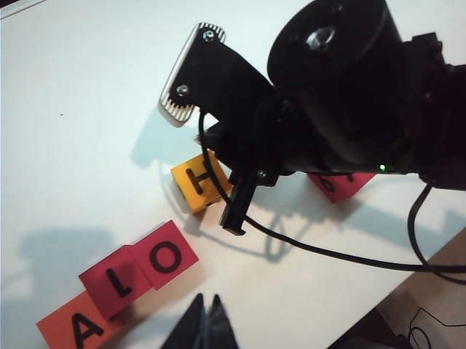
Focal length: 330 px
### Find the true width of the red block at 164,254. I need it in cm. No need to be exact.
Something like 5 cm.

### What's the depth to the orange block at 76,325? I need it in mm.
Roughly 310 mm from the viewpoint.

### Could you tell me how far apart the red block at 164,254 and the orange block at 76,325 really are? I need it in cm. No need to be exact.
I get 10 cm.

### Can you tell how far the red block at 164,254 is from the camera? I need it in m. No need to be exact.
Maybe 0.34 m.

